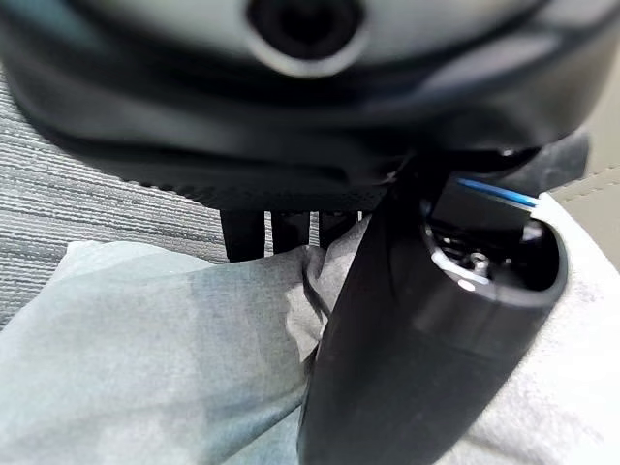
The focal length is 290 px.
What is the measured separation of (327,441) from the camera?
86 millimetres

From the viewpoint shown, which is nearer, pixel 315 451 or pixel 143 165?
pixel 143 165

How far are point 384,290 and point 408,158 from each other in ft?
0.09

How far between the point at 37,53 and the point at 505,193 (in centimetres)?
8.1

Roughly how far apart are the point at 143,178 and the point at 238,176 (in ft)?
0.07

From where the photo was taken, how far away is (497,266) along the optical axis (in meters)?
0.06

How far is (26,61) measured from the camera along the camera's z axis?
0.140 feet

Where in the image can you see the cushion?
[146,359]

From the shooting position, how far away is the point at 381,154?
0.06 meters

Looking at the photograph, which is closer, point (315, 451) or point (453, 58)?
point (453, 58)

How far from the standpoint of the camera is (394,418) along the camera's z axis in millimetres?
63

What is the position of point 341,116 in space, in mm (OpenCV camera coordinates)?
(3, -22, 51)

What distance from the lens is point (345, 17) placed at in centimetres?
4.2

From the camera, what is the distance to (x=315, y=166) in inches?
2.53

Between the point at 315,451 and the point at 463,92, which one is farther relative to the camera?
the point at 315,451

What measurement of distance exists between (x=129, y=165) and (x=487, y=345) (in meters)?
0.08

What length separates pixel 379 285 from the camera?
6.5cm

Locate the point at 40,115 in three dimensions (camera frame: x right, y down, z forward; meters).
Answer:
(-0.045, -0.021, 0.046)
